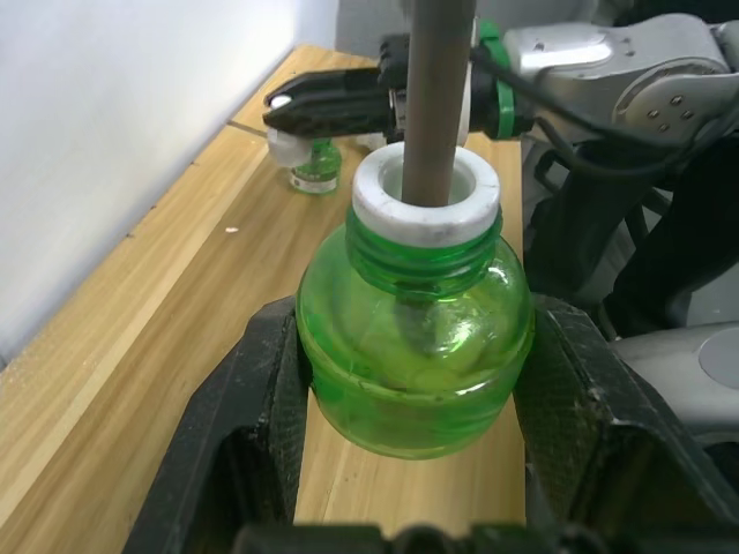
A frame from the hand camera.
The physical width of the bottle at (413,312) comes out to 4.0 centimeters.
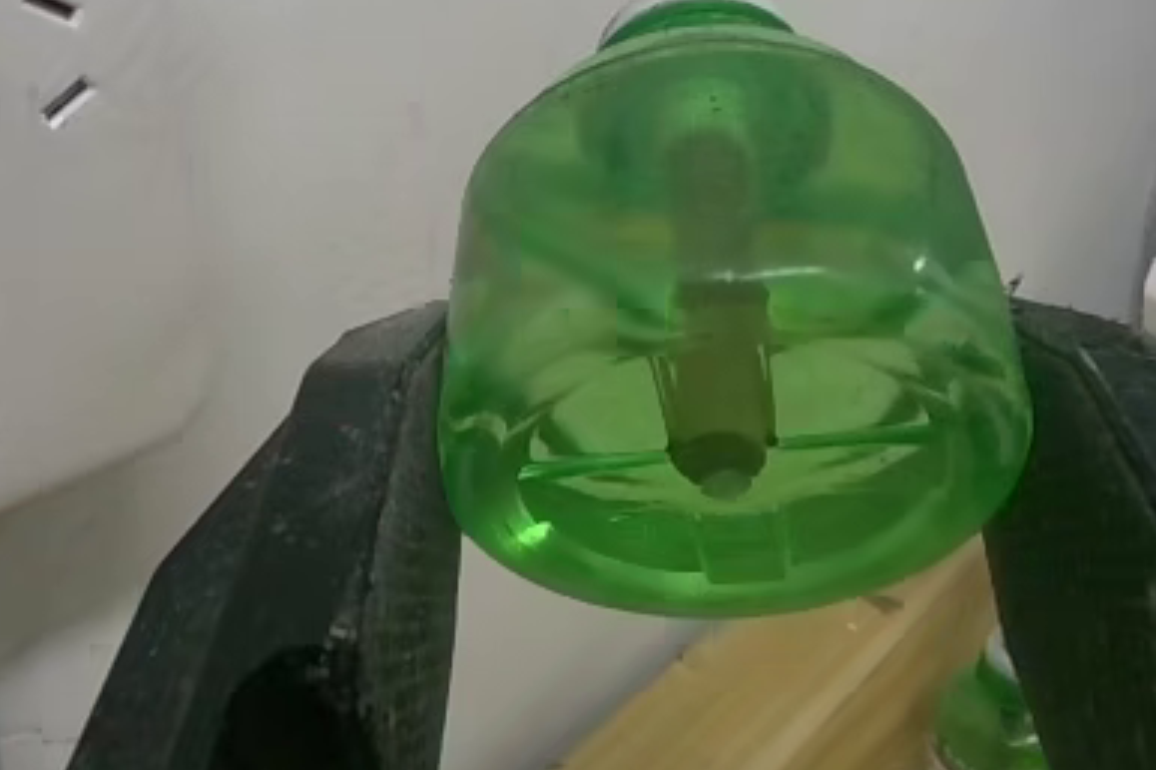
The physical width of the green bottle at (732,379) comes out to 4.6 centimeters.
